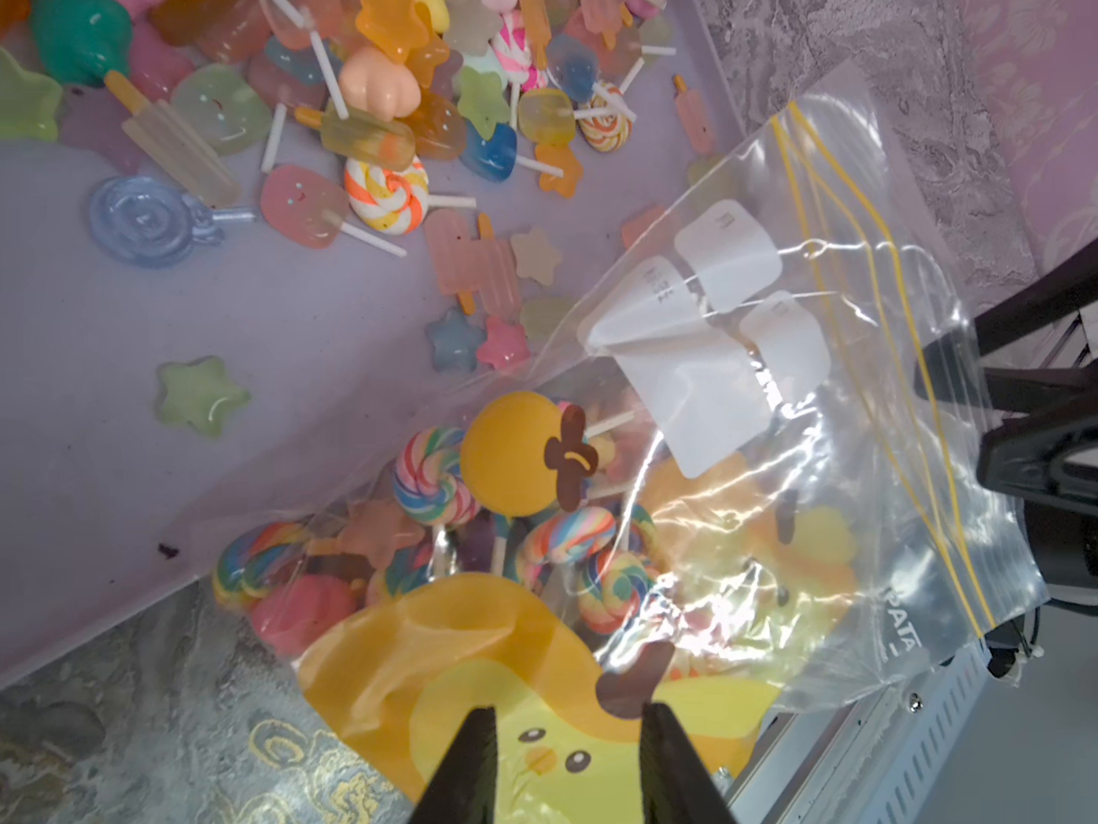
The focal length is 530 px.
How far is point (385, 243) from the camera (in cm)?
17.4
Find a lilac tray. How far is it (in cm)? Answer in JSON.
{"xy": [13, 485], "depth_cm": 12.7}
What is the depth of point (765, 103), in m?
0.30
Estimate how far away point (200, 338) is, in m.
0.15
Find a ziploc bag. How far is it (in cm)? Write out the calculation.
Pixel: (690, 518)
Endpoints: (383, 772), (964, 313)
Span in pixels = sqrt((964 - 383)^2 + (772 - 313)^2) = 740 px
Real span: about 19.5 cm
Depth = focal length * real span / span in pixels = 530 * 19.5 / 740 = 14.0 cm
